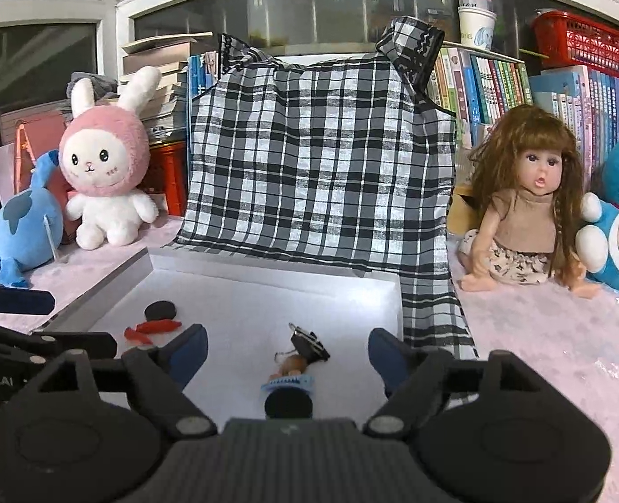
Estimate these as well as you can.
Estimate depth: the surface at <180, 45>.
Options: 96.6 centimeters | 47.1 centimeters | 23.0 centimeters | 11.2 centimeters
47.1 centimeters
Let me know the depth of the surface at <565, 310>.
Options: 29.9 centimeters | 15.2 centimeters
29.9 centimeters
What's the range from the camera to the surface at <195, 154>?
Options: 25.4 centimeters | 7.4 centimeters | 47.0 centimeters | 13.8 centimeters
47.0 centimeters
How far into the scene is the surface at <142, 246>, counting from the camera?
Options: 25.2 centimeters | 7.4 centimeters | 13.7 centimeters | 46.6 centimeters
46.6 centimeters
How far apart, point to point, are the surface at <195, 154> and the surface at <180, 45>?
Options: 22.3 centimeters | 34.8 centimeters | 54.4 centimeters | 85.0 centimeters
22.3 centimeters
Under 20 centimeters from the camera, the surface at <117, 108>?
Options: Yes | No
No
